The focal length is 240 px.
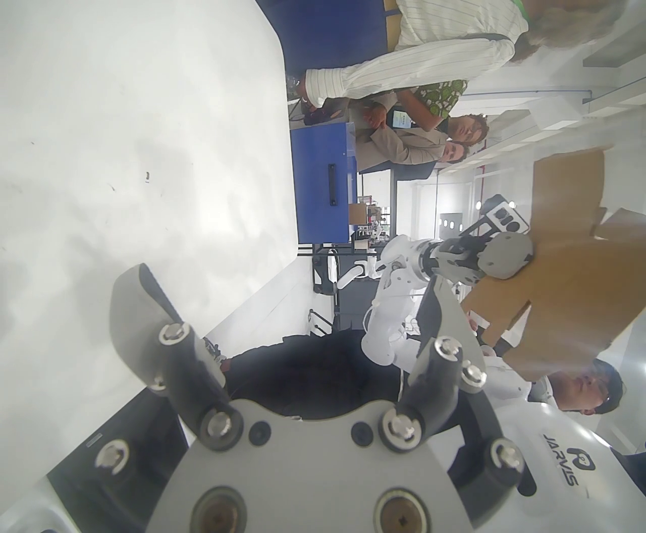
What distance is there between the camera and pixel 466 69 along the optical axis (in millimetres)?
655

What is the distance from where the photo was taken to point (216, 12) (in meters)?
0.351

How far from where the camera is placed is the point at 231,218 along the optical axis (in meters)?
0.404

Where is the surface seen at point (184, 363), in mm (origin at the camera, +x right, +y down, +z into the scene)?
(-39, 29, 71)

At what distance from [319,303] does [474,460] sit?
3929 mm

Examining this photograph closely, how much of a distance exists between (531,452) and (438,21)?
0.938 m

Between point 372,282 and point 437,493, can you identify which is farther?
point 372,282

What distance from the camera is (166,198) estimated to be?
0.894 feet

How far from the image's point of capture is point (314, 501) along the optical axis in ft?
0.152

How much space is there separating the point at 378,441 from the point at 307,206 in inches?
32.99

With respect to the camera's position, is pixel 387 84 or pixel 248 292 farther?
pixel 387 84

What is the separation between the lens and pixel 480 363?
85 mm

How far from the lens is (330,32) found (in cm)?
64.0

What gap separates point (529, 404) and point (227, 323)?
58.19 inches

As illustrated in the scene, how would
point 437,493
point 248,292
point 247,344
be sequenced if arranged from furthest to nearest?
1. point 247,344
2. point 248,292
3. point 437,493

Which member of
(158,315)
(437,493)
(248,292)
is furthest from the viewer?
(248,292)

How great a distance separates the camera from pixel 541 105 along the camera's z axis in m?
4.599

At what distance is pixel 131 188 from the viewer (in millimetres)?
230

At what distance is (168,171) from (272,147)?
13.80 inches

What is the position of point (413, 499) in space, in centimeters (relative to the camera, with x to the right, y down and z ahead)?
(2.0, 4.8, 4.6)

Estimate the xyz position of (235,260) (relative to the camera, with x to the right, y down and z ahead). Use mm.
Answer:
(-135, -10, 415)

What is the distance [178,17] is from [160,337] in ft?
1.359

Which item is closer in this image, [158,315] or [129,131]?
[158,315]
